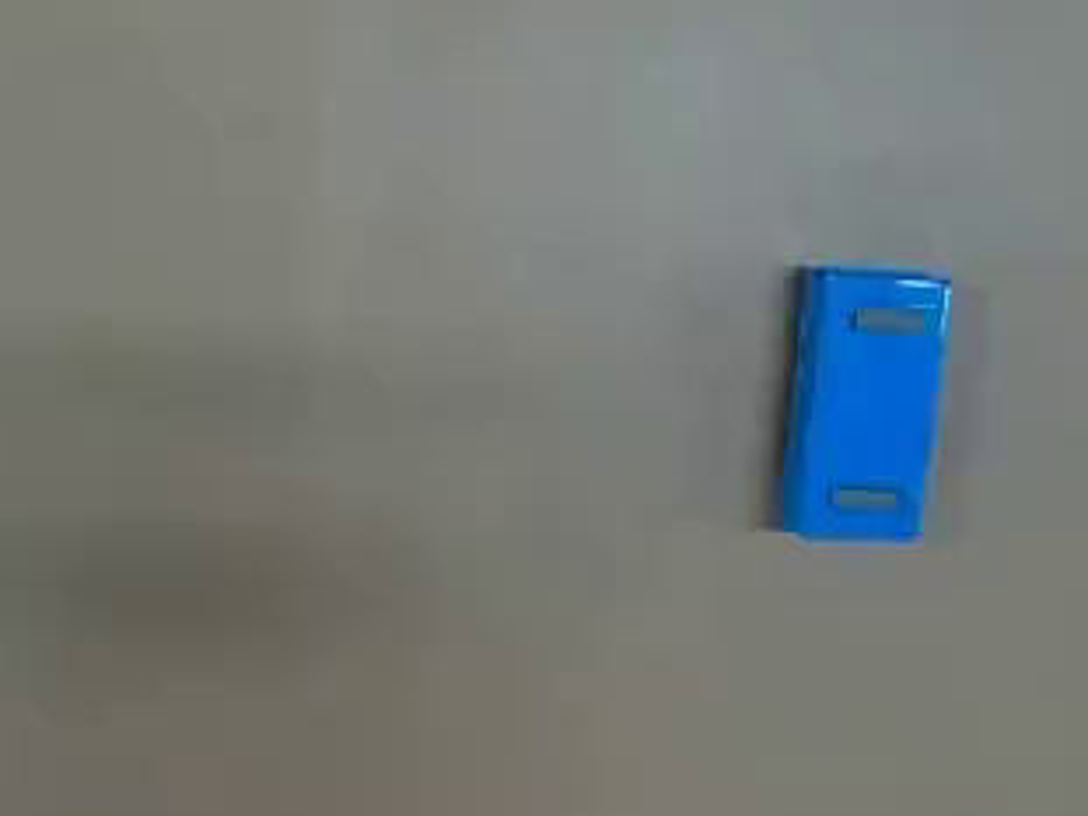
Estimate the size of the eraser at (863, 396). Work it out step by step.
Actual size ≈ 10.9 cm
Edges: (856, 540), (871, 267)
Size in the image = √((871 - 856)² + (540 - 267)²) = 273 px
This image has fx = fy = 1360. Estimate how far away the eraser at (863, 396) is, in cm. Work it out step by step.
Distance = focal length · actual size / size in the image = 1360 · 10.9 / 273 = 54.3 cm
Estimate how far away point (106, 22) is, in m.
0.559
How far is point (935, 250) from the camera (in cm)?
55.9
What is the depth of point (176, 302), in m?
0.574
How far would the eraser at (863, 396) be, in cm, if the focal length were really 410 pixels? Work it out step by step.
Distance = focal length · actual size / size in the image = 410 · 10.9 / 273 = 16.4 cm
